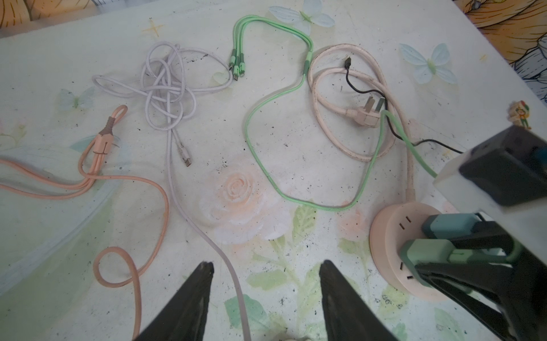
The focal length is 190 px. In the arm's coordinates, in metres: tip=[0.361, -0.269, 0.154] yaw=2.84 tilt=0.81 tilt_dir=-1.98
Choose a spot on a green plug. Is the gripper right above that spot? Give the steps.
Green plug: at (426, 251)
Spot straight below the gripper: (252, 252)
Offset right in the picture ≈ 0.169 m
Offset up in the picture ≈ 0.002 m
Picture right, in the arm's axes = (cos(yaw), sin(yaw)) = (cos(2.84), sin(2.84)) = (-0.955, 0.297)
Picture up, in the arm's axes = (-sin(yaw), cos(yaw)) = (-0.297, -0.955)
Move = offset right × picture right + offset up × picture up = 0.169 × (-0.955, 0.297) + 0.002 × (-0.297, -0.955) = (-0.162, 0.048) m
Goal = tip + move = (0.361, -0.269) + (-0.162, 0.048) = (0.199, -0.221) m
Distance to move = √((-0.162)² + 0.048²) = 0.169 m
Lined up (within 0.02 m)? 0.169 ≥ 0.02, so no
